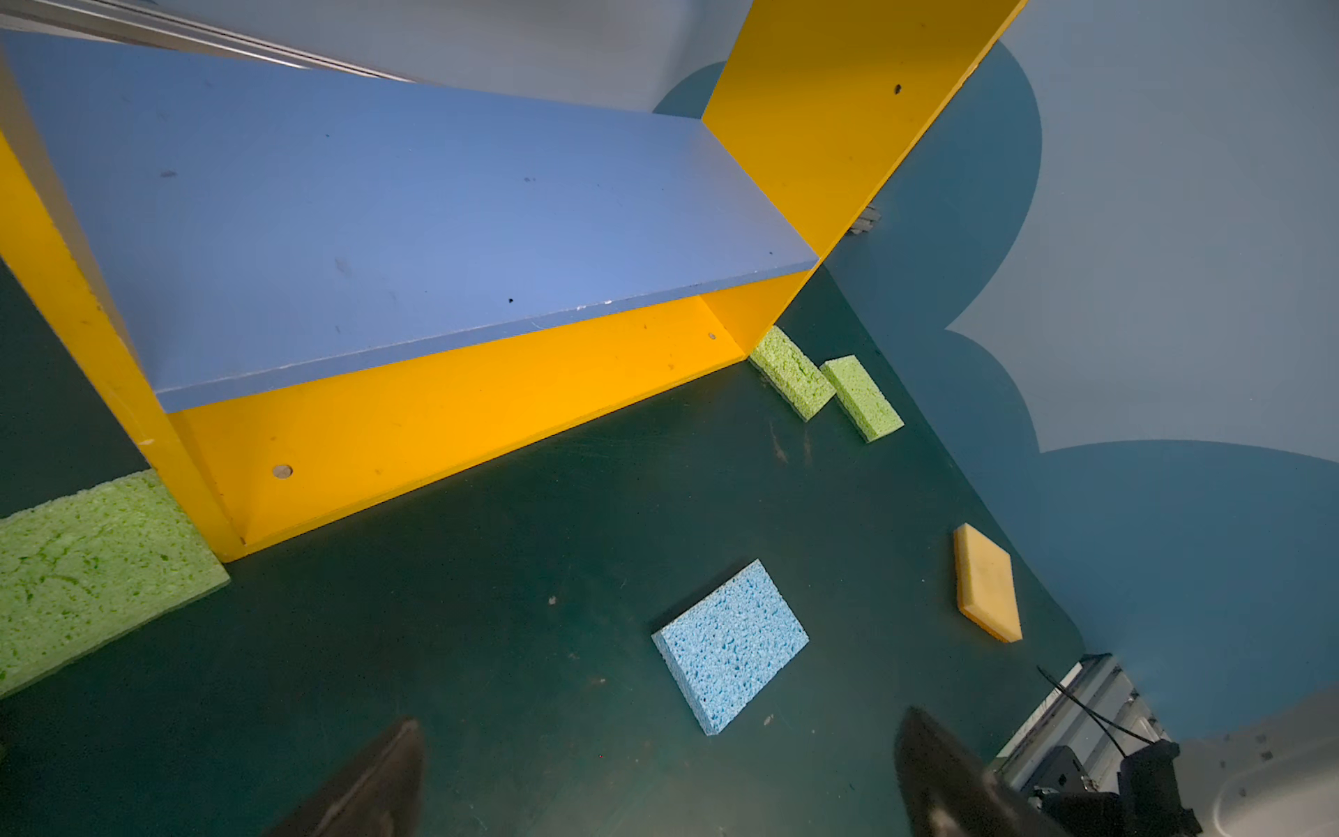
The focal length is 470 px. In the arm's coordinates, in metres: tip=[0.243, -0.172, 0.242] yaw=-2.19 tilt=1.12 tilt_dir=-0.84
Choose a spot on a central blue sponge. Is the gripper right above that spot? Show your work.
Central blue sponge: at (731, 644)
Going straight down, the gripper lands at: (480, 785)
Offset right in the image ≈ 0.165 m
Offset up in the image ≈ 0.084 m
Image right, in the arm's axes = (cos(yaw), sin(yaw)) = (cos(-2.19), sin(-2.19)) = (-0.580, -0.814)
Image up, in the arm's axes = (-sin(yaw), cos(yaw)) = (0.814, -0.580)
Move = offset right × image right + offset up × image up = 0.165 × (-0.580, -0.814) + 0.084 × (0.814, -0.580) = (-0.027, -0.183) m
New position = tip + move = (0.243, -0.172) + (-0.027, -0.183) = (0.216, -0.355) m
Length of the move = √((-0.027)² + (-0.183)²) = 0.185 m
Lined up (within 0.02 m)? 0.185 ≥ 0.02, so no
